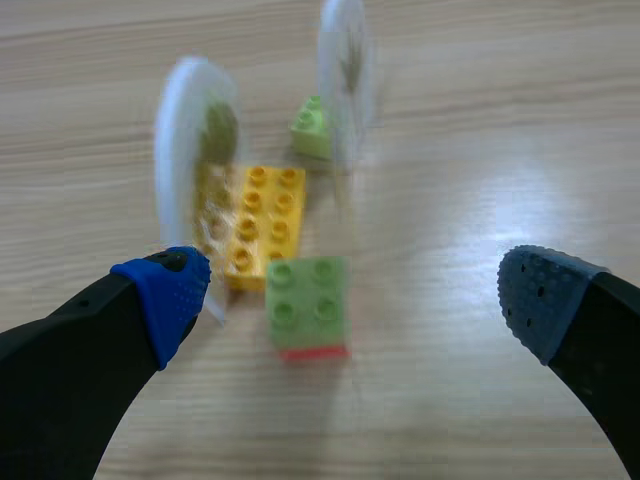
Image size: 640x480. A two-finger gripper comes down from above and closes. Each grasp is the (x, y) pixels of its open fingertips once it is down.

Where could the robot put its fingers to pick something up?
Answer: [[254, 321], [373, 315]]

